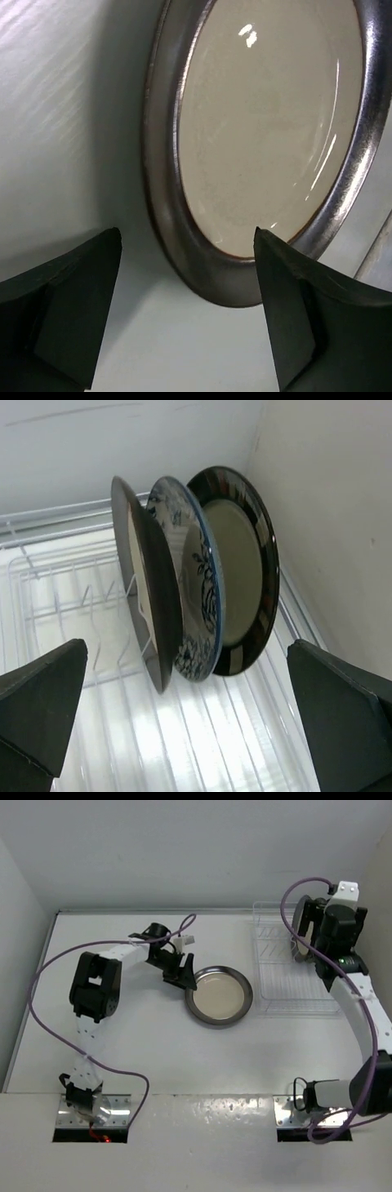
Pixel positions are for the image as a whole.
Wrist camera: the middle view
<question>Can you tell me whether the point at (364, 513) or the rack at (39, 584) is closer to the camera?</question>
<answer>Pretty sure it's the point at (364, 513).</answer>
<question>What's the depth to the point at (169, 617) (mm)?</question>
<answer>Roughly 282 millimeters.</answer>
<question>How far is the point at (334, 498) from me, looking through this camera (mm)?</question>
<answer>Somewhere near 432 millimeters.</answer>
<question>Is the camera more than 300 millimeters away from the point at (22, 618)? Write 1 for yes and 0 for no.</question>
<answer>1</answer>
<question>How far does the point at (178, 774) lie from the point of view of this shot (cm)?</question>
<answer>Somewhere near 38.6 centimeters.</answer>
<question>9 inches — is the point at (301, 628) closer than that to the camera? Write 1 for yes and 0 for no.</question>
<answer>0</answer>
